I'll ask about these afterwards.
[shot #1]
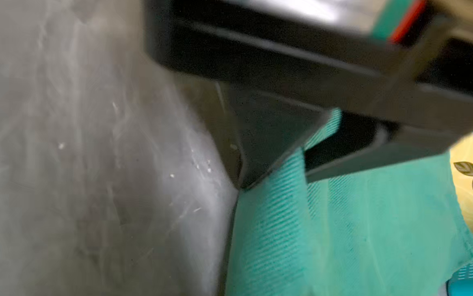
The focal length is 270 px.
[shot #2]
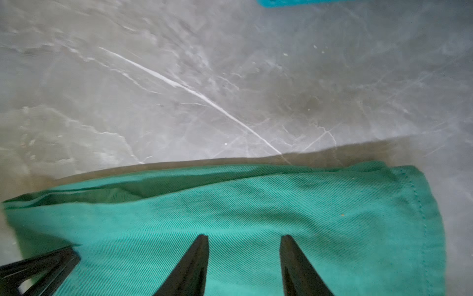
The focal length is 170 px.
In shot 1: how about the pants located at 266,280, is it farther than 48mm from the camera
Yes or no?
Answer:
Yes.
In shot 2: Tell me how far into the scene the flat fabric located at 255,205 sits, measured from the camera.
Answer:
176mm.
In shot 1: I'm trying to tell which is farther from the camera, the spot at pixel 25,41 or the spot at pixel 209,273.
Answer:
The spot at pixel 209,273.
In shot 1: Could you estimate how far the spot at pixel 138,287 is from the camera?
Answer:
87mm.
